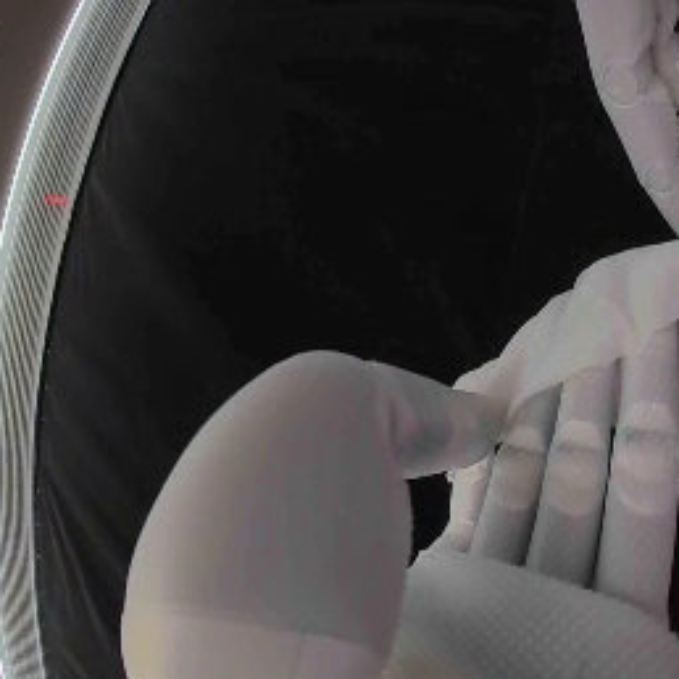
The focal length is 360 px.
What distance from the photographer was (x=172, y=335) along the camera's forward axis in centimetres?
74.9

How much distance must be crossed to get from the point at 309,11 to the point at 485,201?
0.549 meters

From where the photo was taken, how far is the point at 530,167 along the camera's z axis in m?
0.475

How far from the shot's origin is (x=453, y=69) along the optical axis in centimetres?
54.2

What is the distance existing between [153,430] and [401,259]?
0.624m

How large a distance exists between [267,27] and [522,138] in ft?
2.046

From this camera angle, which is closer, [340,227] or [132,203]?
[340,227]

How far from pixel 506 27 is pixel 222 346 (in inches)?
28.07

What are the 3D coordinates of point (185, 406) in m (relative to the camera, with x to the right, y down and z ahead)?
(-0.328, 0.108, 0.717)

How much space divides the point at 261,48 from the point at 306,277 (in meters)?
0.487

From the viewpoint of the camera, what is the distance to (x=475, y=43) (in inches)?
20.84

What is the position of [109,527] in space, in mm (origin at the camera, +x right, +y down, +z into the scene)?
(-648, 393, 823)

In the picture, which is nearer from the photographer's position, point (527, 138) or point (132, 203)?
point (527, 138)

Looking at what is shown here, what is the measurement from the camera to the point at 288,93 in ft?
2.236

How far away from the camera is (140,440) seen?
0.778 meters

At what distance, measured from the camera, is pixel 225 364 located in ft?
2.221

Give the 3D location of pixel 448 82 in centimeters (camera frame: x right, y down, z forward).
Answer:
(17.8, -36.1, 54.4)

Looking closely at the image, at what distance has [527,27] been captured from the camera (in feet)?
1.606

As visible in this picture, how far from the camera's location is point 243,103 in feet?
2.400

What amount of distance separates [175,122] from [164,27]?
0.391m
